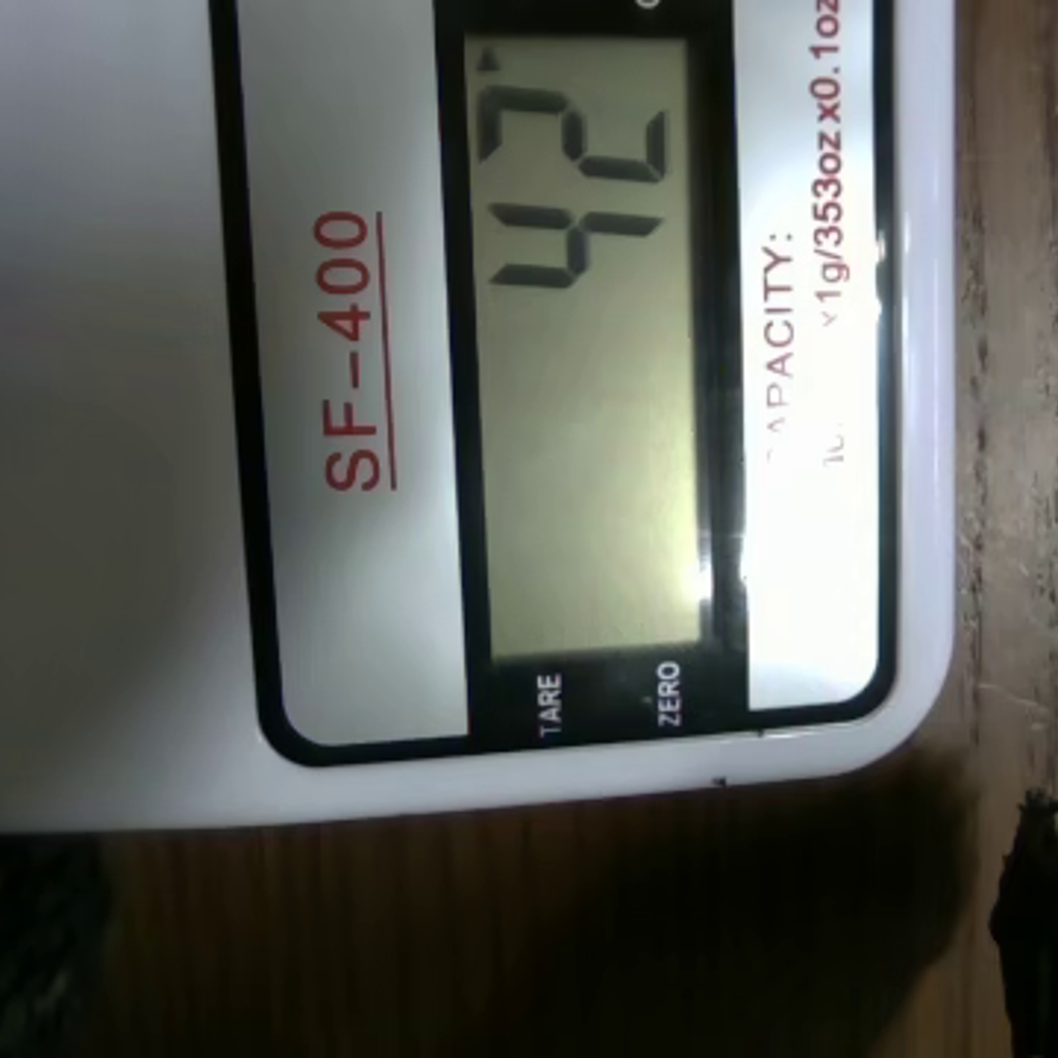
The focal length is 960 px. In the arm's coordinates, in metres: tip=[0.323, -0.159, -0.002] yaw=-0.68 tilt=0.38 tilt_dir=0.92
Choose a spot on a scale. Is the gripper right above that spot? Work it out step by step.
Scale: at (1, 442)
Spot straight below the gripper: (552, 829)
Offset right in the picture ≈ -0.045 m
Offset up in the picture ≈ 0.042 m
Picture right, in the arm's axes = (cos(yaw), sin(yaw)) = (cos(-0.68), sin(-0.68)) = (0.778, -0.629)
Picture up, in the arm's axes = (-sin(yaw), cos(yaw)) = (0.629, 0.778)
Move = offset right * picture right + offset up * picture up = -0.045 * (0.778, -0.629) + 0.042 * (0.629, 0.778) = (-0.009, 0.061) m
New position = tip + move = (0.323, -0.159) + (-0.009, 0.061) = (0.314, -0.098) m
Length of the move = sqrt((-0.009)^2 + 0.061^2) = 0.062 m
Lined up (within 0.02 m)? 0.062 >= 0.02, so no
